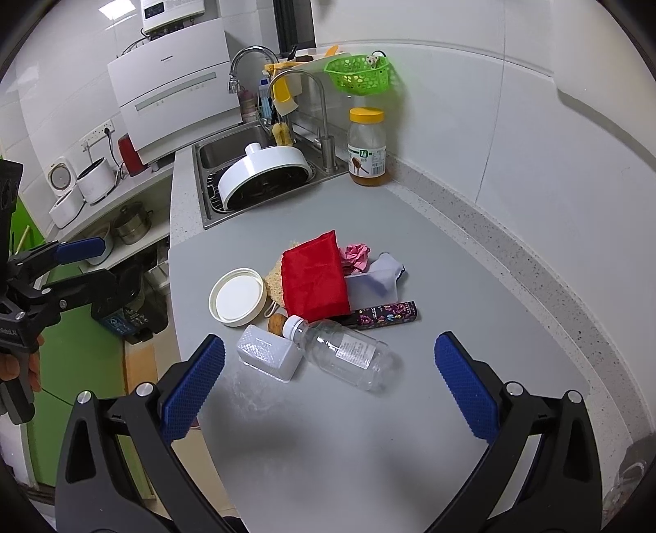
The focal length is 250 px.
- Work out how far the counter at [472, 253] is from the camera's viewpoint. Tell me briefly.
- 0.402 m.
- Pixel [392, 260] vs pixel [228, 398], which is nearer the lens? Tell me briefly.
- Pixel [228, 398] is closer to the camera.
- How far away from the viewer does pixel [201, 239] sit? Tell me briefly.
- That's 0.489 m.
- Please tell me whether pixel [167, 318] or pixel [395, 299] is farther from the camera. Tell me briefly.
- Probably pixel [167, 318].
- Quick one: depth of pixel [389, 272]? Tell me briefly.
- Depth: 0.347 m.
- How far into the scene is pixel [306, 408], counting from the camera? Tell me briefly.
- Its depth is about 0.268 m.
